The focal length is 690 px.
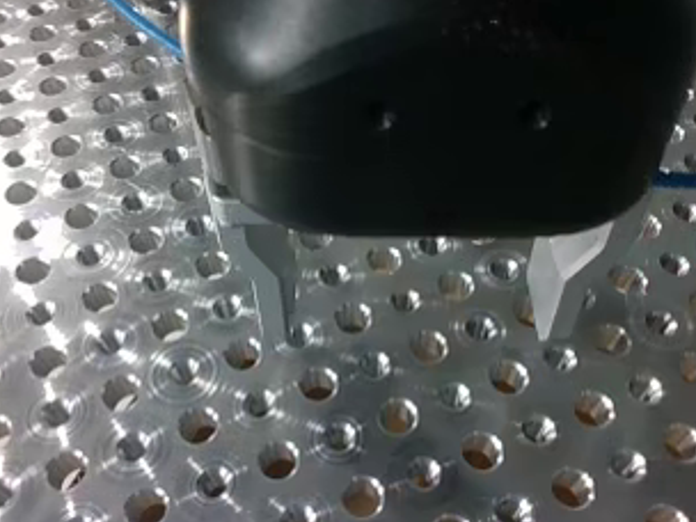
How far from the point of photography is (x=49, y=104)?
0.721ft

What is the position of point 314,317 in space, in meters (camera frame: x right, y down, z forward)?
(-0.008, 0.014, 0.174)

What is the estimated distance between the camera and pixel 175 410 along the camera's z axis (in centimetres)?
15.9

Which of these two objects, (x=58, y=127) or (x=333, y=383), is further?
(x=58, y=127)

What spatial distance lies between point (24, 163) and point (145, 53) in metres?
0.056

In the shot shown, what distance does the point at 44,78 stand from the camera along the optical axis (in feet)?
0.743

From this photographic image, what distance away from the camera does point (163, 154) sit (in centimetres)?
20.7

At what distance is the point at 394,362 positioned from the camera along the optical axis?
0.166 meters

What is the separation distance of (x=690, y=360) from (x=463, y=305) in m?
0.056

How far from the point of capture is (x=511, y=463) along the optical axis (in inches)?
5.95

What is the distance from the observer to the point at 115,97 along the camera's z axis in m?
0.222

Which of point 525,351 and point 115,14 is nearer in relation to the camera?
point 525,351

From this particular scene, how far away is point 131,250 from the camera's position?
0.610ft

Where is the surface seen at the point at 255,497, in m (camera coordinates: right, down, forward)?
(-0.020, 0.050, 0.147)

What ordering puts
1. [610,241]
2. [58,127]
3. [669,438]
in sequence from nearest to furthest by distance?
[610,241], [669,438], [58,127]

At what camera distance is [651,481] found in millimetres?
149

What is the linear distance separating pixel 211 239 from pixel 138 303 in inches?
1.02

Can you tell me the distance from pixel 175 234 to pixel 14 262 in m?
0.041

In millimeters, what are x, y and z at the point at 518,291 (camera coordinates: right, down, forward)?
(44, 8, 177)

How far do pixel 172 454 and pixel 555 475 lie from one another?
84 millimetres

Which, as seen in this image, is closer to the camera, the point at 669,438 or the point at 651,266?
the point at 669,438

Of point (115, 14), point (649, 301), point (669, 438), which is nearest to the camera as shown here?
point (669, 438)

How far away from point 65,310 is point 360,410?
78mm
